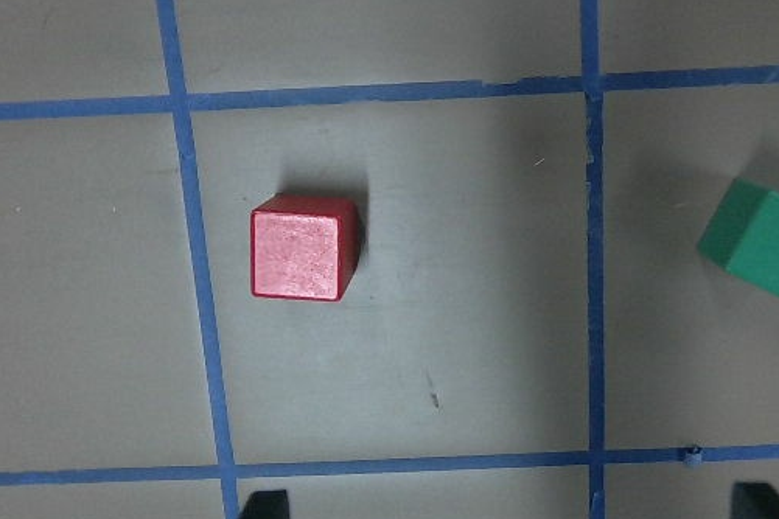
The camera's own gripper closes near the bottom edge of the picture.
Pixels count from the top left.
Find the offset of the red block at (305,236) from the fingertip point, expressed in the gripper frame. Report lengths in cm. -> 9.1 cm left, 3.5 cm up, 22.8 cm forward.
